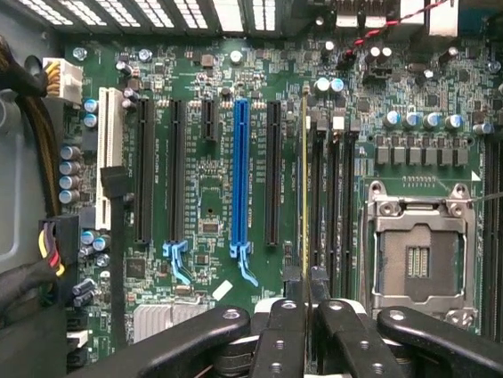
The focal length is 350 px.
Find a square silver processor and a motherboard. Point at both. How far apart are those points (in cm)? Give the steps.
Square silver processor: pixel (424, 234), depth ≈ 22.6 cm
Motherboard: pixel (274, 157), depth ≈ 22.2 cm
Gap in the image plane ≈ 10.9 cm
Depth gap = 22.6 - 22.2 = 0.4 cm
Straight-line distance = √(gap in the image plane² + depth gap²) = √(10.9² + 0.4²) = 10.9 cm
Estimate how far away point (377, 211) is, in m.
0.224
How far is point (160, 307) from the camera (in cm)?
21.8
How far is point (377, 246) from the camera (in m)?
0.226
